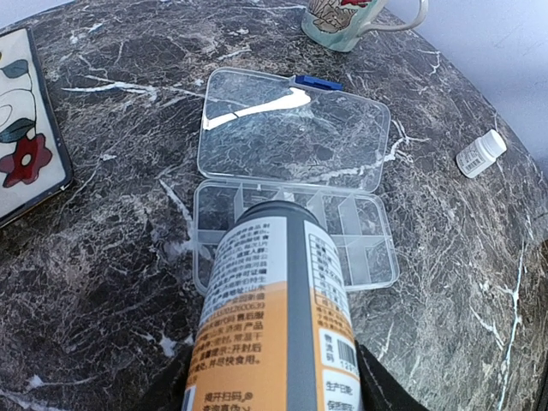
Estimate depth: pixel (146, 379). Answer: Estimated at 12.2 cm.
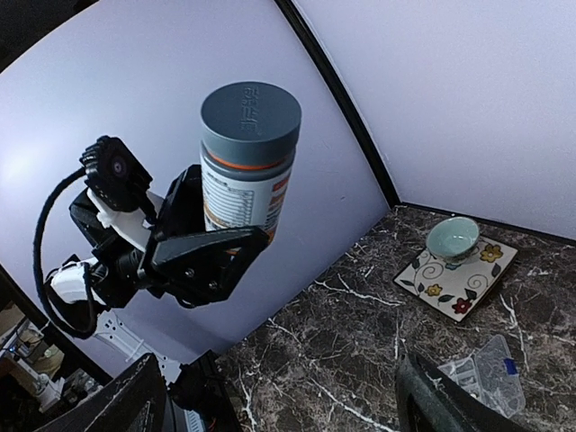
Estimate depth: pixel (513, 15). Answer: Estimated at 31.1 cm.
